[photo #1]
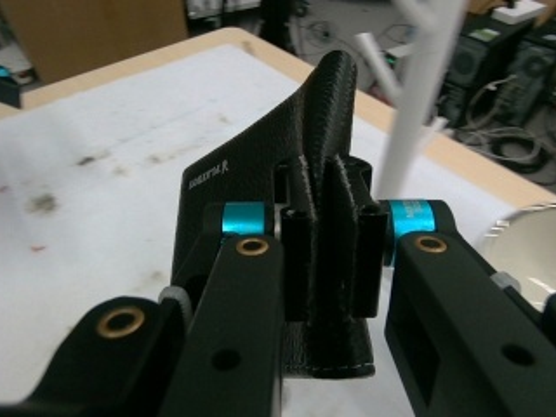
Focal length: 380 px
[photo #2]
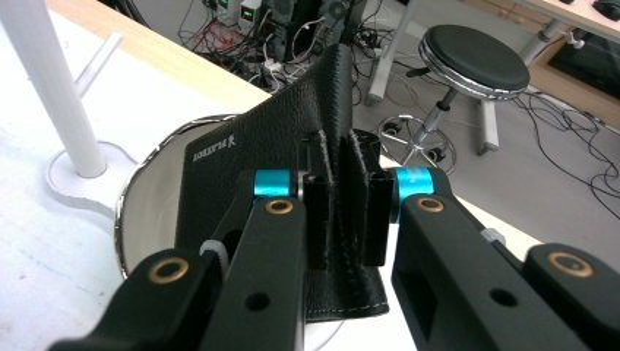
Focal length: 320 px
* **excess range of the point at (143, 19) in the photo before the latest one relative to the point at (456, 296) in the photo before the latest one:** 1.7 meters
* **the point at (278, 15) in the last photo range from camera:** 1.4 meters
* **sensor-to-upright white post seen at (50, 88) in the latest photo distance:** 0.2 meters
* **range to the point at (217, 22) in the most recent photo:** 1.6 meters
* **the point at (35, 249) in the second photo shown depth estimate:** 0.2 meters
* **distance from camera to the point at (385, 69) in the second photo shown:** 1.6 meters
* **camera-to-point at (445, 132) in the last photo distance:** 1.5 meters
